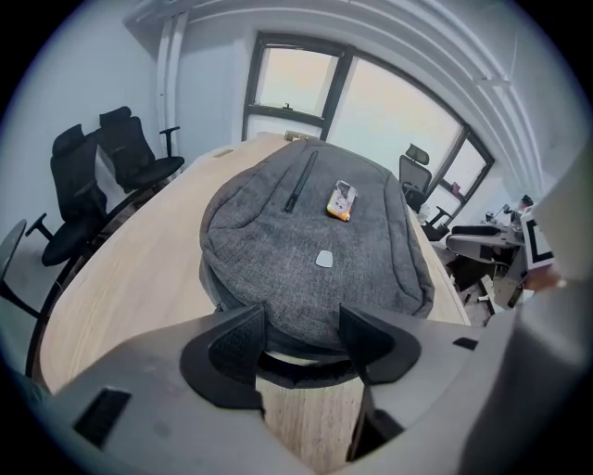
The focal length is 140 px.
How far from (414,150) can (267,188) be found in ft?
6.12

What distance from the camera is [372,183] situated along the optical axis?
10.51 inches

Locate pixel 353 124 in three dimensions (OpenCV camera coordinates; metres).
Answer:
(0.562, -1.163, 1.159)

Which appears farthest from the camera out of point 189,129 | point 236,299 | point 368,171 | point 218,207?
point 189,129

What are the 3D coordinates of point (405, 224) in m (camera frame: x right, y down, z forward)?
(0.185, -0.024, 0.209)

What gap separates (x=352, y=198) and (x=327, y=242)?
100 millimetres

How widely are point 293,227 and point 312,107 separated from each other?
1.63 m

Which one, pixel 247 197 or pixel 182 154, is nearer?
pixel 247 197

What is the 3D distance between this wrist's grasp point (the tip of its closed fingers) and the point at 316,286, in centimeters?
2.4

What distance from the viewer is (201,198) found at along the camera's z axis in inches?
8.86

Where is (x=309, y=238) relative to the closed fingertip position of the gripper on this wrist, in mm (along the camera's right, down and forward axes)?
(5, -52, 61)

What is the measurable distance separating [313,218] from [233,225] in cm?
10.6

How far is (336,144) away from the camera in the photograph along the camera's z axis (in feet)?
4.36

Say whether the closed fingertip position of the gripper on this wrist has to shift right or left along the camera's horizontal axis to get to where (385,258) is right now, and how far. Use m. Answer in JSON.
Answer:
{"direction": "right", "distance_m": 0.110}

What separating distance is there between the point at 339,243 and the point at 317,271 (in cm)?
5.4

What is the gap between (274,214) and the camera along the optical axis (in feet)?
0.60

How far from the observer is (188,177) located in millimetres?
265

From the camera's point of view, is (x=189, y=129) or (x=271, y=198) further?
(x=189, y=129)

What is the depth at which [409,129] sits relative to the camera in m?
1.05

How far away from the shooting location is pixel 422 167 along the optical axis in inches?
46.30

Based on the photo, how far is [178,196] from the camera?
0.21 meters

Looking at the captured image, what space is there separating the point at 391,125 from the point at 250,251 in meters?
1.83

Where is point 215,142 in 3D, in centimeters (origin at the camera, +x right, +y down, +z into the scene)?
(-85.7, -98.3, 115.6)

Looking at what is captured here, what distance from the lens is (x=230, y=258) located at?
0.11 m

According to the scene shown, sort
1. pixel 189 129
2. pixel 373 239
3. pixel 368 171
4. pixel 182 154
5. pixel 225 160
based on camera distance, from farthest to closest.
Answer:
pixel 182 154 → pixel 189 129 → pixel 225 160 → pixel 368 171 → pixel 373 239

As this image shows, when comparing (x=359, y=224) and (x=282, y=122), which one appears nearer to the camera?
(x=359, y=224)
